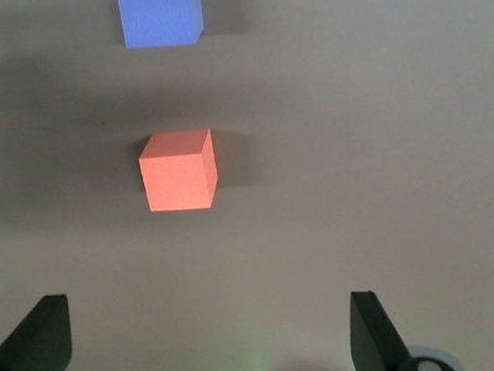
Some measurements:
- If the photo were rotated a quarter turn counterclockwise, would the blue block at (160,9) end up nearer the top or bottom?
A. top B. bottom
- B.
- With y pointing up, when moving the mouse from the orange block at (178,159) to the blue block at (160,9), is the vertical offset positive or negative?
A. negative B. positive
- B.
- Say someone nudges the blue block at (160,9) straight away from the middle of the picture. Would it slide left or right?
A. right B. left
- B.
